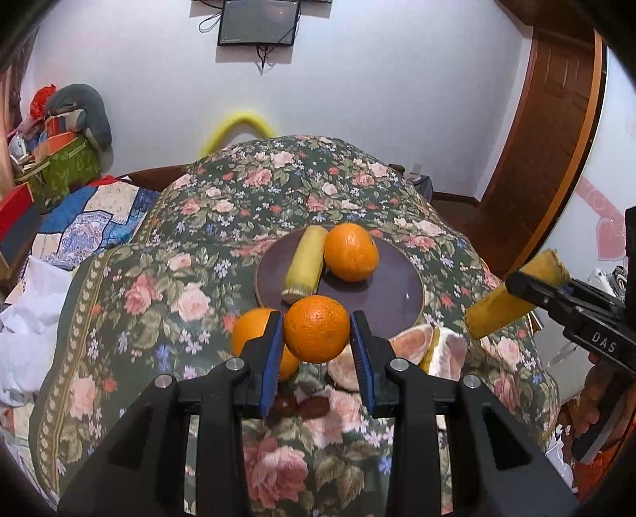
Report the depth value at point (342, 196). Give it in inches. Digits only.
21.2

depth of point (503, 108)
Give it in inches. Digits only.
53.9

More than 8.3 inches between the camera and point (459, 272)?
yep

